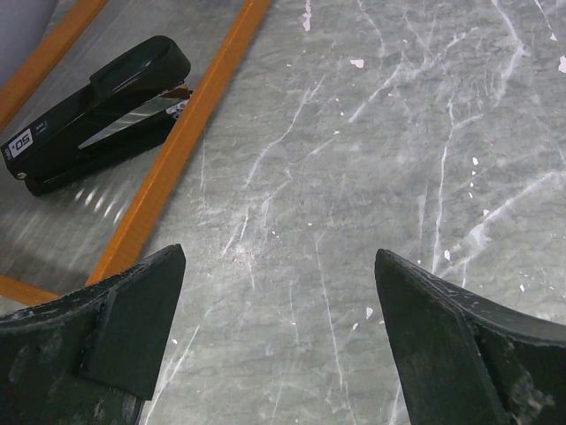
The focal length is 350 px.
the surface at (189,171) z distance from camera (centimeters) ... 27.8
the surface at (393,248) z distance from camera (centimeters) ... 24.0
closer to camera (the surface at (552,183) vs the surface at (42,28)) ... surface at (552,183)
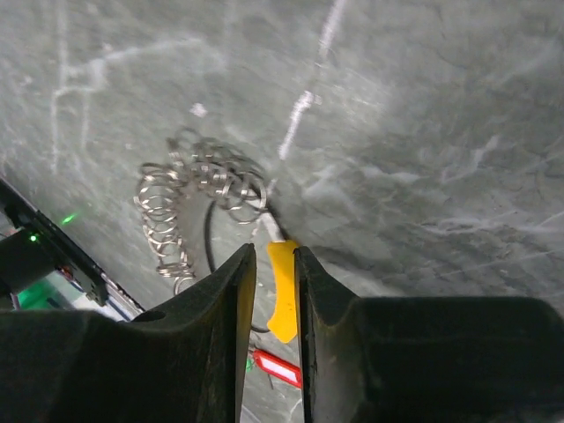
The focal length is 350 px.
the surface at (422,70) z distance from camera (centimeters) ... 9.0
the surface at (417,260) z distance from camera (centimeters) ... 12.3
closer to camera (the surface at (109,40) vs the surface at (198,210)) ... surface at (109,40)
